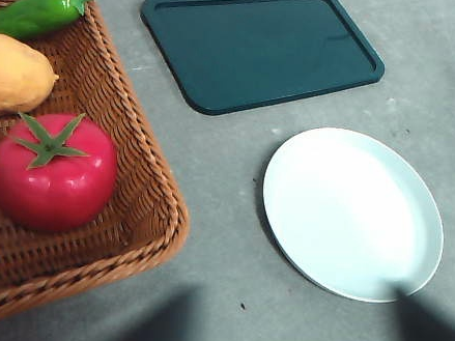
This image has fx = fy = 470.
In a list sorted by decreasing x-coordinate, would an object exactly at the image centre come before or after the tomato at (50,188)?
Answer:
Before.
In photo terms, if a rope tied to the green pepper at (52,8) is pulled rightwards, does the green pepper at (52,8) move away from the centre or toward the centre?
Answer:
Toward the centre.
